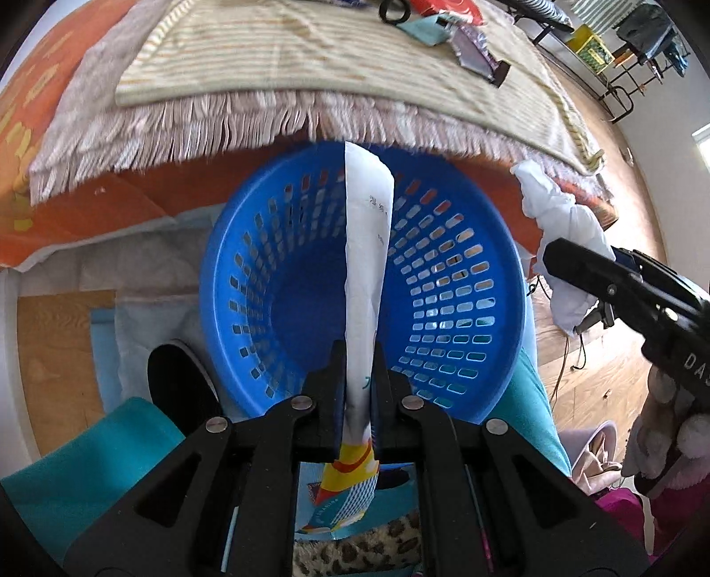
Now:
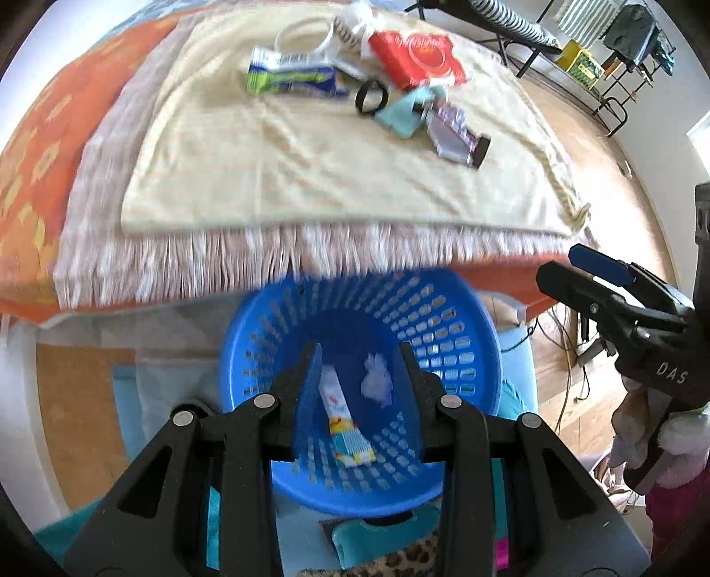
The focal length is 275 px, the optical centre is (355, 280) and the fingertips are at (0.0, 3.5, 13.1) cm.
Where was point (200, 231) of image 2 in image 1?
[204, 94]
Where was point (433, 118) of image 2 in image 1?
[457, 31]
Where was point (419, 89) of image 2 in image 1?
[440, 14]
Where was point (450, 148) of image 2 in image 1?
[472, 63]
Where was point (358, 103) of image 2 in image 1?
[381, 14]
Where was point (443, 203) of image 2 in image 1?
[469, 103]
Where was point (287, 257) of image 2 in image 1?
[303, 116]
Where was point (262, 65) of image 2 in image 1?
out of view
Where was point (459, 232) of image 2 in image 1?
[486, 132]
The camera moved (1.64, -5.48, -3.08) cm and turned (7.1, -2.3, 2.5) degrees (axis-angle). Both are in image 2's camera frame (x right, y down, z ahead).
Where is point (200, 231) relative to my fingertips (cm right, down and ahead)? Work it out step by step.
Same point in image 1: (204, 94)
Lens distortion: too large to triangulate
Depth by eye ≈ 15.6 cm
Right of the camera ≈ -10.1 cm
Down from the camera ≈ -3.1 cm
From the fingertips = (right, down, depth) - fingertips = (-10.1, -3.1, 15.6) - (0.0, 3.5, 13.1) = (-10.1, -6.6, 2.5) cm
Between the fingers? no
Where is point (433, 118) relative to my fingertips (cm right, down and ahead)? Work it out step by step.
Same point in image 1: (457, 31)
Lens distortion: too large to triangulate
Depth by eye ≈ 19.9 cm
Right of the camera ≈ 6.7 cm
Down from the camera ≈ -13.9 cm
From the fingertips = (right, down, depth) - fingertips = (6.7, -13.9, 19.9) - (0.0, 3.5, 13.1) = (6.7, -17.4, 6.8) cm
Between the fingers? no
